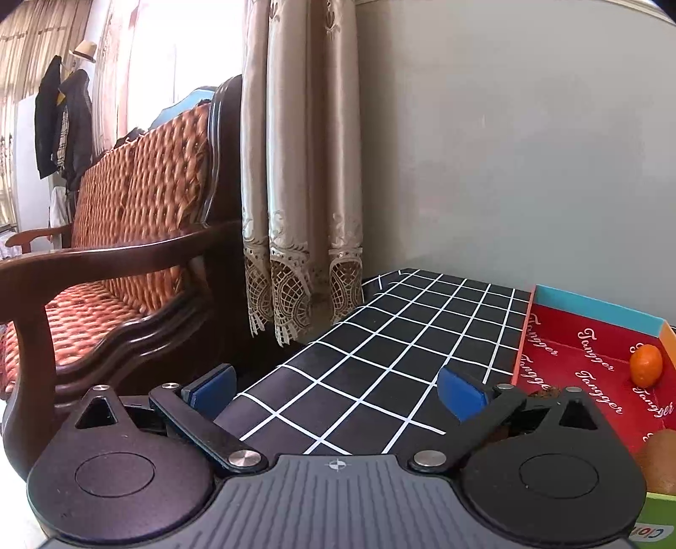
The point at column 453, row 147: more than 30cm from the lens or not?
Answer: yep
nearer the camera? the point at column 227, row 326 or the point at column 336, row 95
Answer: the point at column 336, row 95
Say the depth of the point at column 205, row 230.
Answer: 51.5cm
